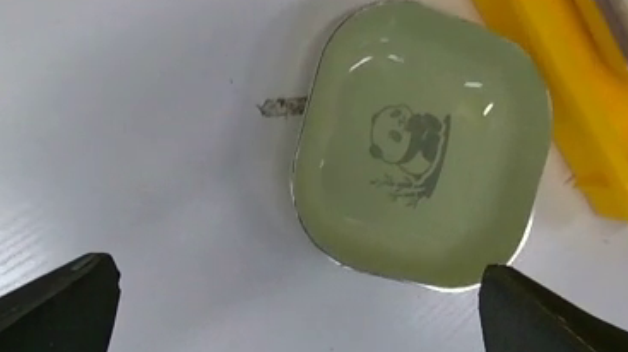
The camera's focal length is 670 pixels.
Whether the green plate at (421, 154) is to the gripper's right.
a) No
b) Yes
b)

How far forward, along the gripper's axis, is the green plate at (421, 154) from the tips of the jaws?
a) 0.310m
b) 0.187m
b)

